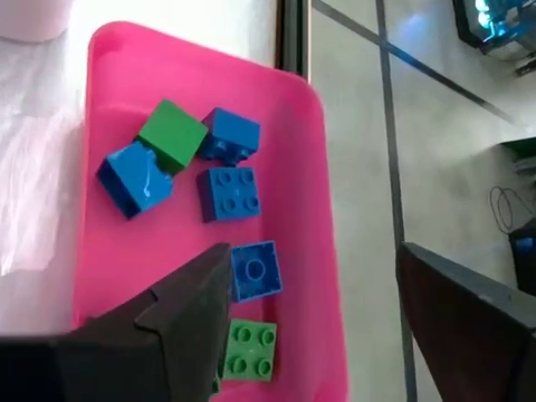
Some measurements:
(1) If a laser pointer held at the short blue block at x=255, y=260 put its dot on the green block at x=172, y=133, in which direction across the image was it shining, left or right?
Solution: Left
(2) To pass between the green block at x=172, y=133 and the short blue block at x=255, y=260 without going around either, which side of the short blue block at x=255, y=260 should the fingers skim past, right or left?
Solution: Left
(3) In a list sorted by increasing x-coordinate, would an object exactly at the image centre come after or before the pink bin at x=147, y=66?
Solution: After
